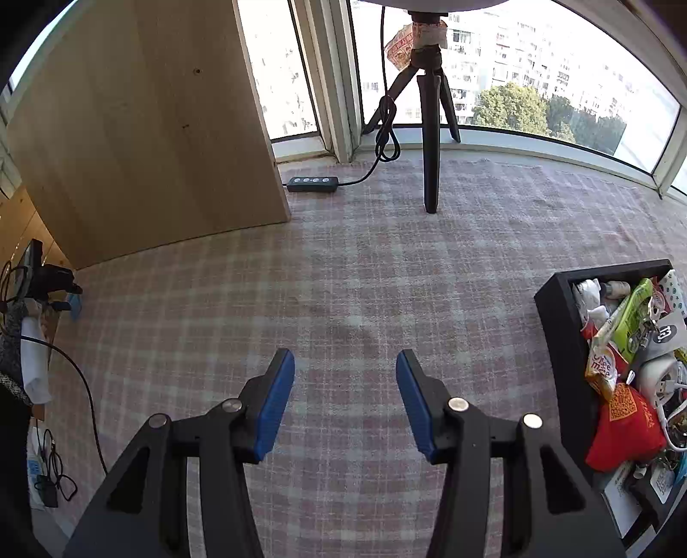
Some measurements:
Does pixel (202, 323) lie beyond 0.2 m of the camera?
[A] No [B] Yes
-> B
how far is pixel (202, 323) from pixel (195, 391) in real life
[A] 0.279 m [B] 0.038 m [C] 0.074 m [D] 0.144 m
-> C
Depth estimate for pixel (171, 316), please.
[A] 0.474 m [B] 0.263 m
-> B
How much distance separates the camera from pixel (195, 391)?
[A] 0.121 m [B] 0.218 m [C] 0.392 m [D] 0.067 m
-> B
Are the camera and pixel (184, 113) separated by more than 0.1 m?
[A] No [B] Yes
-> B
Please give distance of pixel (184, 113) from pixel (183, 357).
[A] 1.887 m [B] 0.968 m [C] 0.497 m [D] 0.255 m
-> D
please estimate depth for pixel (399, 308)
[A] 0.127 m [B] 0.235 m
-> B
